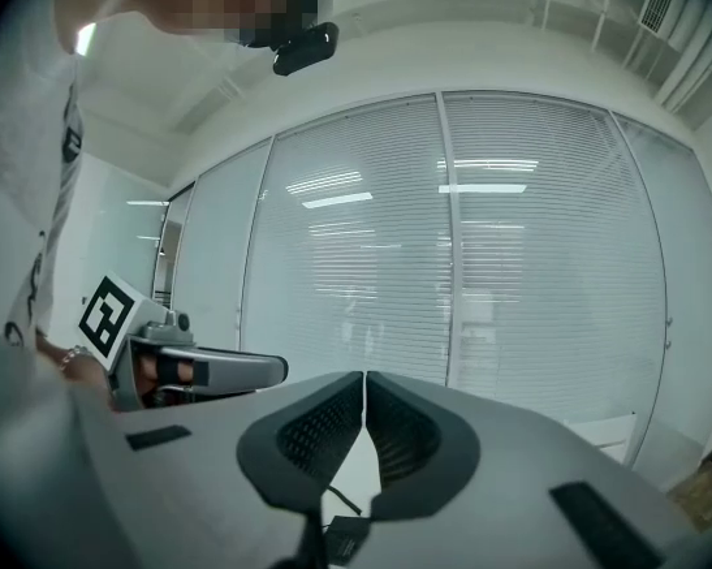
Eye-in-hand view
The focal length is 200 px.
distance camera to the spot at pixel x=257, y=238 = 107.7 cm.
distance camera to the spot at pixel x=370, y=328 = 77.0 cm.
distance camera to the spot at pixel x=522, y=258 = 56.9 cm.
